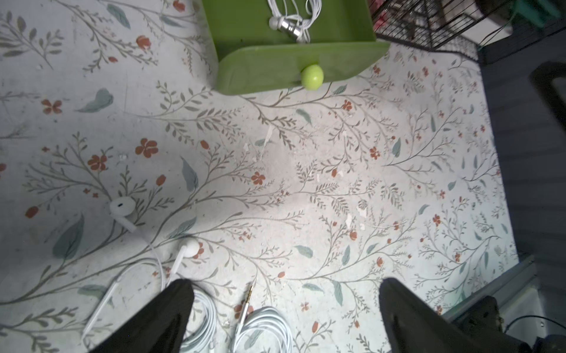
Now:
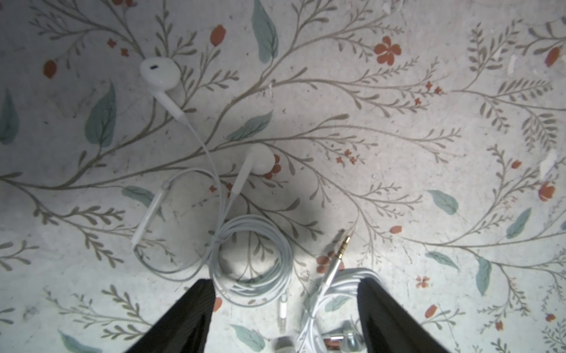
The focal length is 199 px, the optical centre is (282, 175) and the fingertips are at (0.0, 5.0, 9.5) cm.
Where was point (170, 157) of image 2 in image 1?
[123, 257]
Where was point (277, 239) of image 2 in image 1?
[204, 300]
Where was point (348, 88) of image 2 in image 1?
[240, 198]
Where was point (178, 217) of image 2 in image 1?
[126, 301]
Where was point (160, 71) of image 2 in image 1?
[123, 206]
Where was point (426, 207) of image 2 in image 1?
[296, 256]
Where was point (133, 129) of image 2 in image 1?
[95, 243]
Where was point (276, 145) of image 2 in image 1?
[200, 236]
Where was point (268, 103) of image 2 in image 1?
[193, 212]
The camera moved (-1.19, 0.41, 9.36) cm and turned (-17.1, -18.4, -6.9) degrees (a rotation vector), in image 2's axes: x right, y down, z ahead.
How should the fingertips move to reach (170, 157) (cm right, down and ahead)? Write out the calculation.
Same point in image 1: (123, 257)
Lens distortion: small
Without the rotation = (123, 257) rotated by (17.1, 18.4, 6.9) degrees = (211, 174)
Parallax in x = 211 − 170 = 41 px
Pixels from centre = 211 − 282 = -71 px
Depth = (focal length × move right − pixels from centre × move ahead) ÷ parallax = (199 × (-1.19) − (-71) × 9.36) ÷ 41 = (-236.81 − (-664.56)) ÷ 41 = 427.75 ÷ 41 = 10.4 cm
Right of the camera = (x − centre x) × depth ÷ focal length = (170 − 282) × 10.4 ÷ 199 = -5.9 cm
Down from the camera = (y − centre y) × depth ÷ focal length = (157 − 175) × 10.4 ÷ 199 = -0.9 cm
Offset = (right, down, depth) − fingertips = (-5.9, -0.9, 10.4) − (0.0, 5.0, 9.5) = (-5.9, -5.9, 0.9) cm
If I closed now, would that point be between the fingertips? no
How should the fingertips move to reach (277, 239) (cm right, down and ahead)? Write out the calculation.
Same point in image 1: (204, 300)
Lens distortion: small, but non-square pixels can throw off triangulation
Estimated depth ≈ 12.1 cm
Right of the camera ≈ -0.4 cm
Down from the camera ≈ 3.6 cm
Offset = (right, down, depth) − fingertips = (-0.4, 3.6, 12.1) − (0.0, 5.0, 9.5) = (-0.4, -1.4, 2.6) cm
If I closed now, would that point be between the fingertips? no
